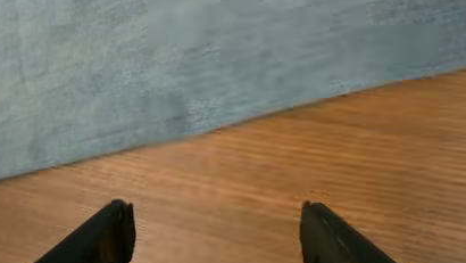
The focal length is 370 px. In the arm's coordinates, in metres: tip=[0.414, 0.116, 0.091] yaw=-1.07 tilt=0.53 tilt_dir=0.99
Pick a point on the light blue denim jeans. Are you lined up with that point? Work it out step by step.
Light blue denim jeans: pixel (100, 16)
Spot straight below the gripper: (269, 156)
Gap right in the picture ≈ -0.103 m
Gap up in the picture ≈ 0.079 m
Picture right, in the arm's axes = (cos(yaw), sin(yaw)) = (cos(-1.07), sin(-1.07)) = (0.480, -0.877)
Picture up, in the arm's axes = (-sin(yaw), cos(yaw)) = (0.877, 0.480)
Move = gap right × picture right + gap up × picture up = -0.103 × (0.480, -0.877) + 0.079 × (0.877, 0.480) = (0.020, 0.128) m
Goal = tip + move = (0.414, 0.116) + (0.020, 0.128) = (0.434, 0.244) m
Length of the move = √(0.020² + 0.128²) = 0.130 m
Lined up (within 0.02 m)? 0.130 ≥ 0.02, so no
